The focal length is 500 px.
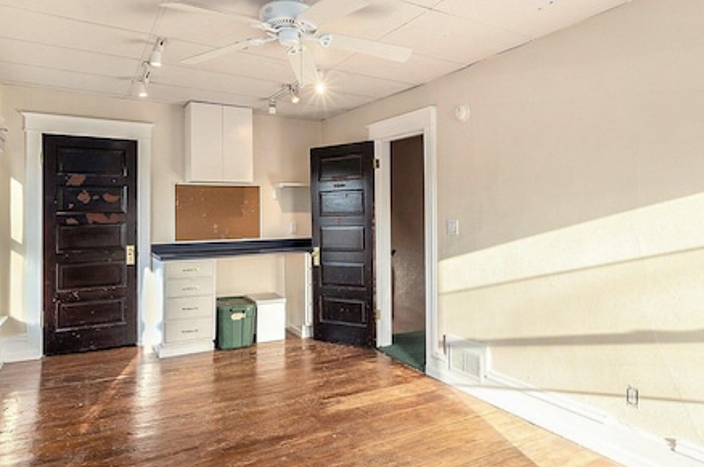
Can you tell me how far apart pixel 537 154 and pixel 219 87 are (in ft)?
9.41

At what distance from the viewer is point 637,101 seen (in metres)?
2.53

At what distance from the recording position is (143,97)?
468 cm

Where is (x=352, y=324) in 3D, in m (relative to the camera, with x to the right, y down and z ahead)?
(0.02, 0.93, 5.09)

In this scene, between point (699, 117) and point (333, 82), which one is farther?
point (333, 82)

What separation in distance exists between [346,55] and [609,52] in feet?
5.73

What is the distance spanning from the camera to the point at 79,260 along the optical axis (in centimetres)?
496

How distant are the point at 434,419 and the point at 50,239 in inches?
153

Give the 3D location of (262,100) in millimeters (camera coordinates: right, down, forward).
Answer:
(-878, -1337, 4980)

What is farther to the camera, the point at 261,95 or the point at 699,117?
the point at 261,95

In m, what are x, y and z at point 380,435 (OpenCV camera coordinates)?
(0.18, 1.22, 3.05)

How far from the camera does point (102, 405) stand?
3.64m

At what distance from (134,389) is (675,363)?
3677mm

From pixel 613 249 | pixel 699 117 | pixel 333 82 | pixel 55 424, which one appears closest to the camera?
pixel 699 117

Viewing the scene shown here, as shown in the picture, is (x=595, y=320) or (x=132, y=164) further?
(x=132, y=164)

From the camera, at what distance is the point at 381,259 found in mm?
4994

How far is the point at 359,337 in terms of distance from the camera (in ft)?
16.6

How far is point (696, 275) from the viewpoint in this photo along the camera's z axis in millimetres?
2293

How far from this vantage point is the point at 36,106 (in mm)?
4749

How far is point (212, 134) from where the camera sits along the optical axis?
5163 mm

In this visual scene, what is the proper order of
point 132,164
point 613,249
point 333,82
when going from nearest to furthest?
point 613,249, point 333,82, point 132,164

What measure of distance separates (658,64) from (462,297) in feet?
6.88

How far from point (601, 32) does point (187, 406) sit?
3575 millimetres
